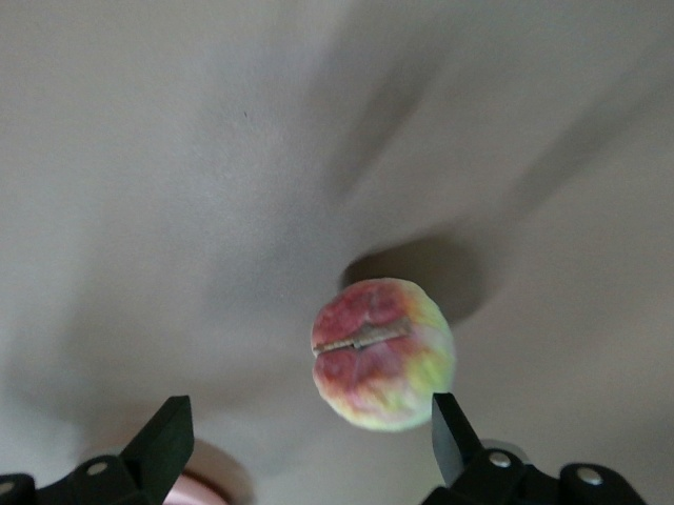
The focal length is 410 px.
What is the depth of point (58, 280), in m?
0.26
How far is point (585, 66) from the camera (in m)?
0.16
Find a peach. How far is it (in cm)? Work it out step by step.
Pixel: (382, 344)
Edge pixels: (383, 279), (383, 430)
Size in the image = 430 - 279 = 151 px
Real size ≈ 7.1 cm
Depth = focal length * real size / size in the image = 410 * 7.1 / 151 = 19.3 cm
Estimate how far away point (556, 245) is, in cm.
21.2
